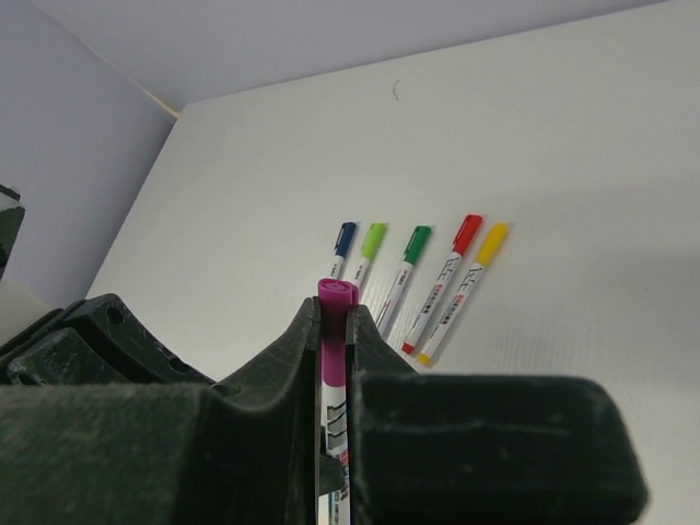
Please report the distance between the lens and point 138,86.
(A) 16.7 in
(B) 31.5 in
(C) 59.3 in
B

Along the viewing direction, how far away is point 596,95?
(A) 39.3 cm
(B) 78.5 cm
A

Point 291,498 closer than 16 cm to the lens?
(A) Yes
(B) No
A

